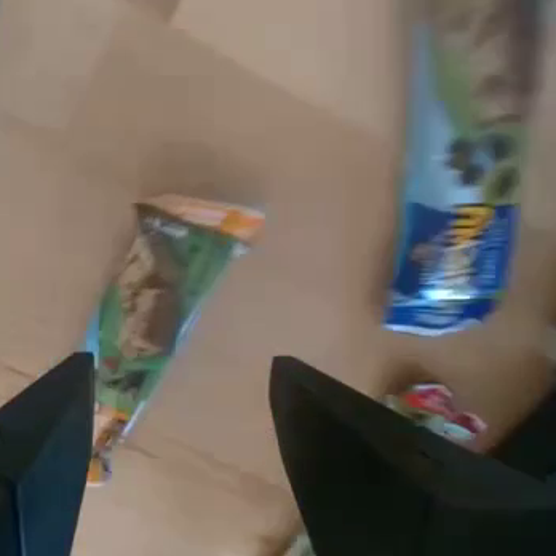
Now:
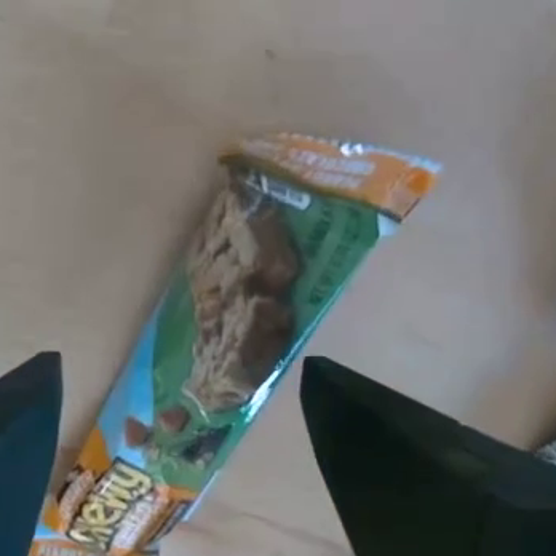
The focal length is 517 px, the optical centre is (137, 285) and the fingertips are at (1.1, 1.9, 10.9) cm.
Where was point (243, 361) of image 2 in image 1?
[150, 328]
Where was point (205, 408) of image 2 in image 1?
[128, 357]
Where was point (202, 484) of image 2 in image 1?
[133, 410]
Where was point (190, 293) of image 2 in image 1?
[118, 285]
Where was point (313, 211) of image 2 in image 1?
[189, 239]
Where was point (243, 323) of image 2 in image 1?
[148, 305]
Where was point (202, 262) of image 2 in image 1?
[123, 267]
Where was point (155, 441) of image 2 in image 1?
[100, 377]
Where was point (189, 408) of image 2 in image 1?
[119, 357]
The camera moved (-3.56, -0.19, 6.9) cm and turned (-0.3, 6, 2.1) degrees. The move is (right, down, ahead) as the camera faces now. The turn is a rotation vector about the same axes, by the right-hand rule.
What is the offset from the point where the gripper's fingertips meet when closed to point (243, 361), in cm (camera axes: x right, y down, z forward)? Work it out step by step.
Match in image 1: (150, 328)
Lens distortion: small
Without the rotation = (150, 328) rotated by (0.3, -6, -2.1) degrees = (97, 326)
Shift in x = 97 - 243 = -146 px
Pixels from centre = 97 - 137 = -40 px
Depth = (focal length * move right - pixels from centre * move ahead) / shift = (517 * (-3.56) - (-40) * 6.9) / (-146) = (-1840.52 - (-276)) / (-146) = -1564.52 / (-146) = 10.7 cm
Right of the camera = (x - centre x) * depth / focal length = (243 - 137) * 10.7 / 517 = 2.2 cm
Down from the camera = (y - centre y) * depth / focal length = (361 - 285) * 10.7 / 517 = 1.6 cm
From the fingertips = (right, down, depth) - fingertips = (2.2, 1.6, 10.7) - (1.1, 1.9, 10.9) = (1.1, -0.3, -0.2) cm
Between the fingers? yes
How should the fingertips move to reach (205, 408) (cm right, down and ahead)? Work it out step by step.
Match in image 1: (128, 357)
Lens distortion: small
Without the rotation = (128, 357) rotated by (0.3, -6, -2.1) degrees = (76, 356)
Shift in x = 76 - 205 = -129 px
Pixels from centre = 76 - 137 = -61 px
Depth = (focal length * move right - pixels from centre * move ahead) / shift = (517 * (-3.56) - (-61) * 6.9) / (-129) = (-1840.52 - (-420.9)) / (-129) = -1419.62 / (-129) = 11.0 cm
Right of the camera = (x - centre x) * depth / focal length = (205 - 137) * 11.0 / 517 = 1.4 cm
Down from the camera = (y - centre y) * depth / focal length = (408 - 285) * 11.0 / 517 = 2.6 cm
From the fingertips = (right, down, depth) - fingertips = (1.4, 2.6, 11.0) - (1.1, 1.9, 10.9) = (0.3, 0.7, 0.1) cm
Between the fingers? yes
